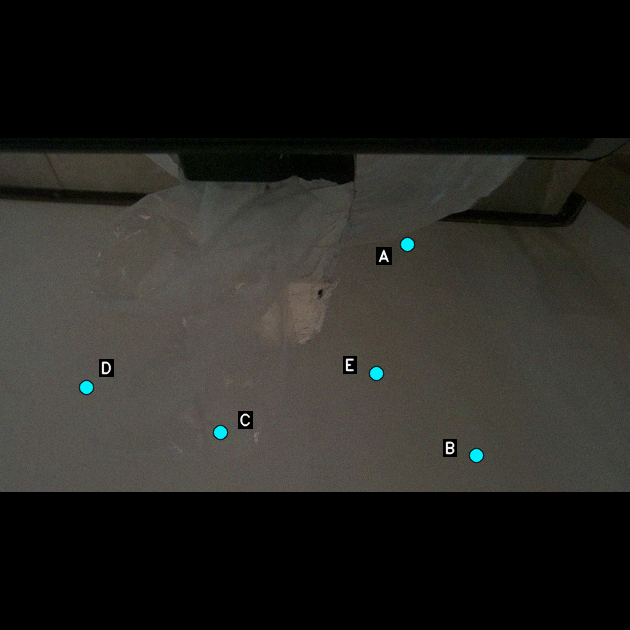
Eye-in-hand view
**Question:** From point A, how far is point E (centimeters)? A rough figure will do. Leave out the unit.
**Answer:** 36

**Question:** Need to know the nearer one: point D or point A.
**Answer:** point D

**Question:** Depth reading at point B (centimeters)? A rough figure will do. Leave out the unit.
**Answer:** 36

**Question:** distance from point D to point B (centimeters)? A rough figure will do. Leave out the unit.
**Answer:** 48

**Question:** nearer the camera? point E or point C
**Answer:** point C

